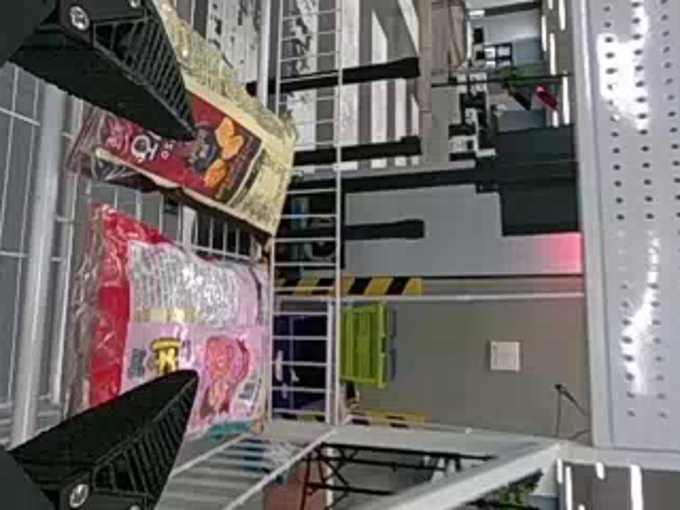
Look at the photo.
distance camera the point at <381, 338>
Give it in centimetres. That's 185.4 cm.
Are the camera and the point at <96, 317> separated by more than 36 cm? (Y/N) N.
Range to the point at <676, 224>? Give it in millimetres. Somewhere near 389 mm.
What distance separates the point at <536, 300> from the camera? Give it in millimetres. Its depth is about 1936 mm.
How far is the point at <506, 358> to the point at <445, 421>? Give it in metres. About 0.403 m.
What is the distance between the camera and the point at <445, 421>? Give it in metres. The point at <445, 421> sits about 2.041 m away.
